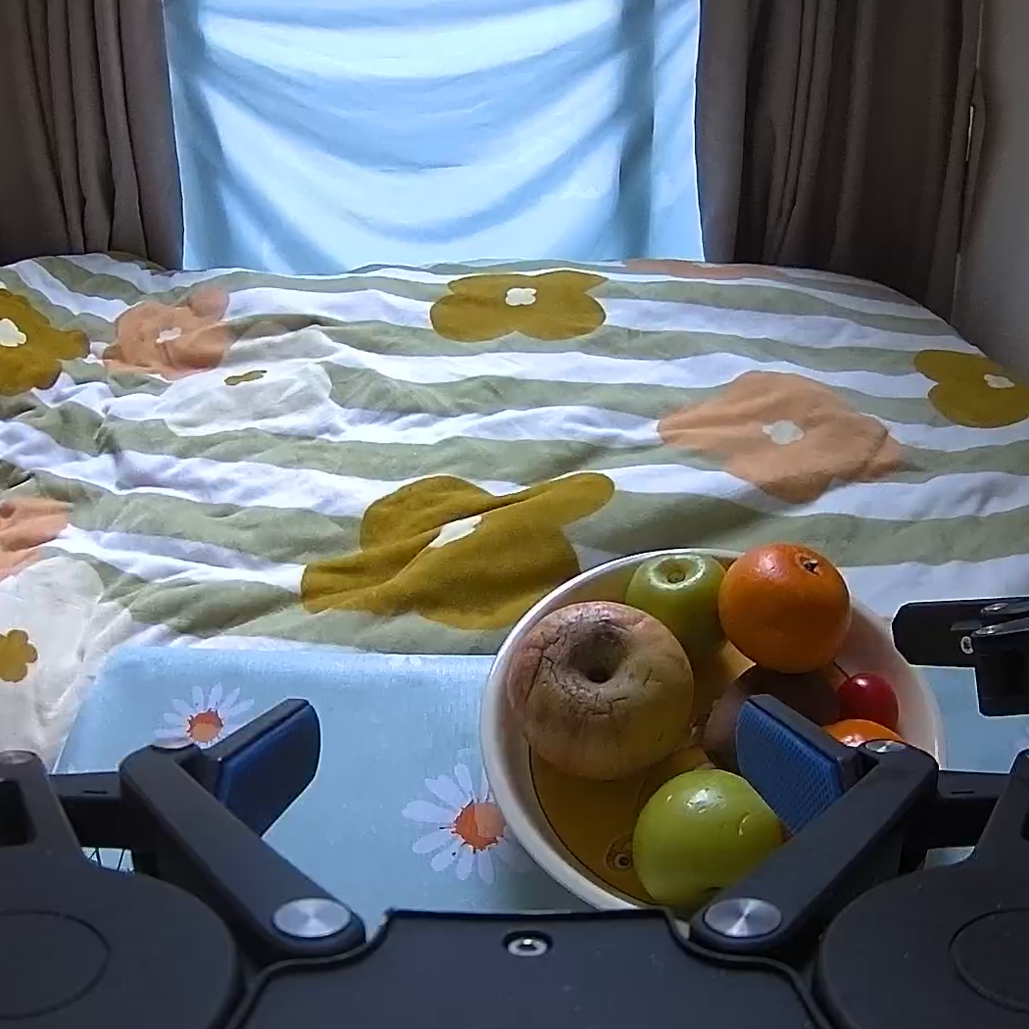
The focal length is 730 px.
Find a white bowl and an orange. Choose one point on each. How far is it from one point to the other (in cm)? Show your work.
White bowl: pixel (868, 648), depth ≈ 32.2 cm
Orange: pixel (781, 595), depth ≈ 27.8 cm
Difference across the image ≈ 6.9 cm
Depth difference = 32.2 - 27.8 = 4.4 cm
Total distance = √(difference across the image² + depth difference²) = √(6.9² + 4.4²) = 8.2 cm
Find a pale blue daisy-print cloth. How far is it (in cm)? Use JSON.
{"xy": [400, 820], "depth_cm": 29.2}
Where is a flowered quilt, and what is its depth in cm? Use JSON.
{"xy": [35, 466], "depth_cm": 83.0}
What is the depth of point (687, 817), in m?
0.234
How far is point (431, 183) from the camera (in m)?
1.396
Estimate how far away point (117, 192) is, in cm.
123.4
